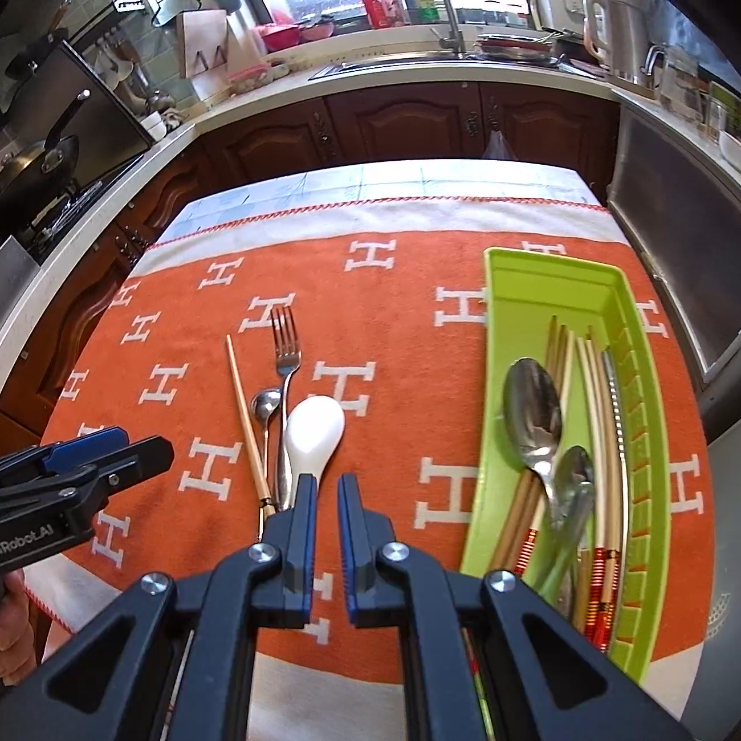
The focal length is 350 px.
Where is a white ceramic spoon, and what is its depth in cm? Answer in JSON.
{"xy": [316, 423], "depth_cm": 22.8}
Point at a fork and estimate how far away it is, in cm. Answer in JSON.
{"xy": [287, 348], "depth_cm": 28.4}
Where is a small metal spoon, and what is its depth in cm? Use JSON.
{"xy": [530, 397], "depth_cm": 17.2}
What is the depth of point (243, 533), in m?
0.215
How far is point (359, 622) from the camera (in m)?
0.068
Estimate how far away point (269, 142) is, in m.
0.723
